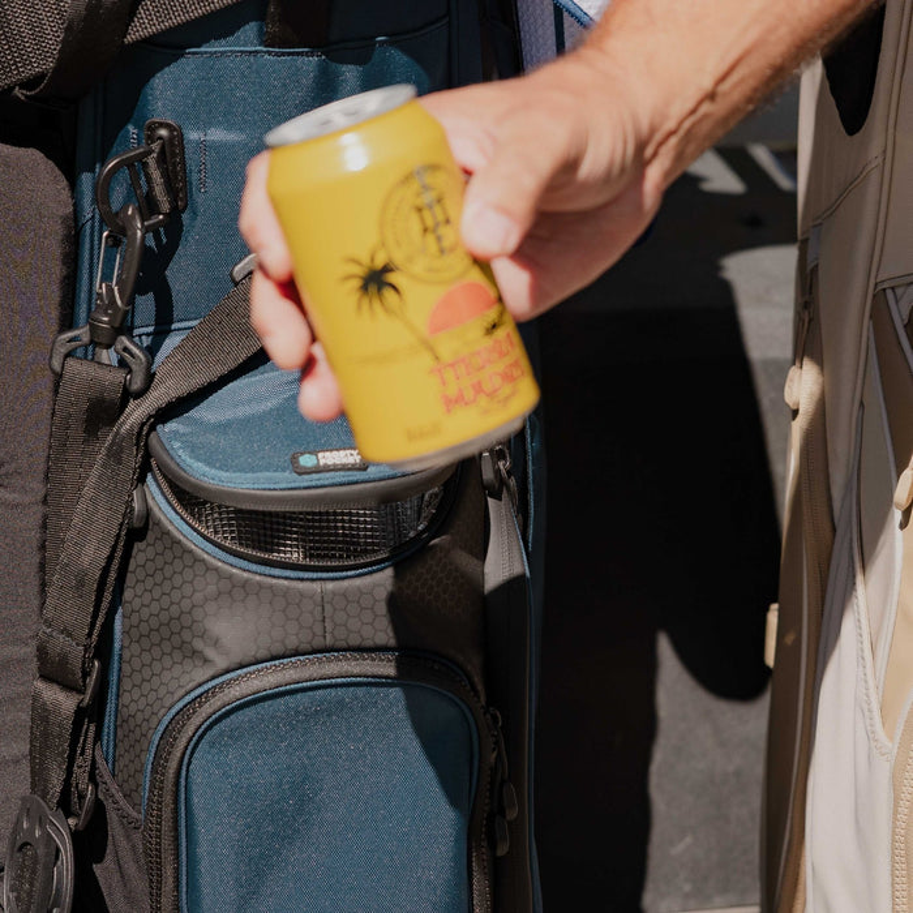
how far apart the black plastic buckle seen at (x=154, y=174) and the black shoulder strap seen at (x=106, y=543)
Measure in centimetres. 15.1 centimetres
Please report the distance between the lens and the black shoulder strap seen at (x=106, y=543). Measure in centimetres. 66.4 centimetres
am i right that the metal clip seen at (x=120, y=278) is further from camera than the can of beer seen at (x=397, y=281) yes
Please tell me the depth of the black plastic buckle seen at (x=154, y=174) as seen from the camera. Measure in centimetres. 65.2 centimetres
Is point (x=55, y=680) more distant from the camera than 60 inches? no
